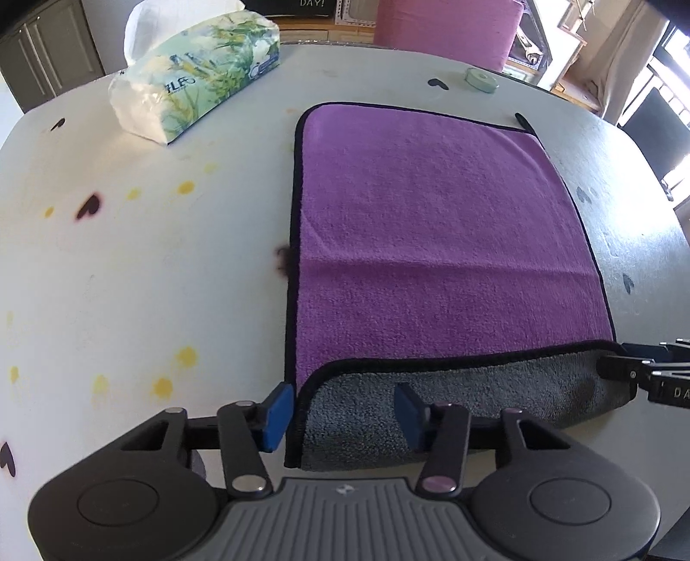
whats closer to the camera point (290, 445) or the towel at (431, 242) -> point (290, 445)
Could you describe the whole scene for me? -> A purple cloth with a black border lies on a pale table decorated with dark hearts and yellow spots, with its near edge folded over to show a grey underside. A pack of tissues sits towards the back left, and a small green disc and a pink object are near the far edge. Black gripper parts with blue tips reach in from the bottom, and another dark gripper is at the cloth's right corner.
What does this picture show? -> It shows robot grippers at a partly folded purple and grey cloth on a pale table with heart and spot patterns.
Is point (432, 379) farther from the camera than point (297, 123), or is it the other way around? -> point (297, 123)
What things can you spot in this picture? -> I can see a purple and grey cloth with black edging, a pack of tissues, a small pale green disc, a pink object at the back of the table, and black gripper parts with blue tips.
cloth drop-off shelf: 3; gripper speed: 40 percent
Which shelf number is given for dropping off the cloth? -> The cloth's drop-off shelf is number 3.
how far behind point (581, 383), depth-wise, is point (594, 263), in mm? Digits only. -> 53
